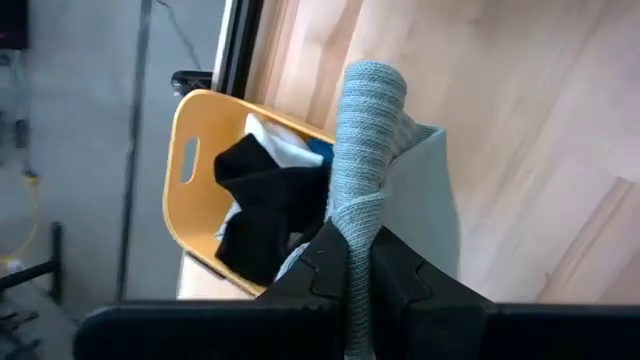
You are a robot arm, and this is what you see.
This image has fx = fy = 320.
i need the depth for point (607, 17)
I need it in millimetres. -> I'd say 196 mm.
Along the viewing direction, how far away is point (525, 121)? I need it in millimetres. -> About 227 mm from the camera.
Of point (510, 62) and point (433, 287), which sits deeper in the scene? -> Point (510, 62) is deeper.
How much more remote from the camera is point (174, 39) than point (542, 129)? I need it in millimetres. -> My estimate is 1246 mm.
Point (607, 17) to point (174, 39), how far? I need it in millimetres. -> Around 1628 mm.
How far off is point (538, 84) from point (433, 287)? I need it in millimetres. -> About 218 mm, straight-line.
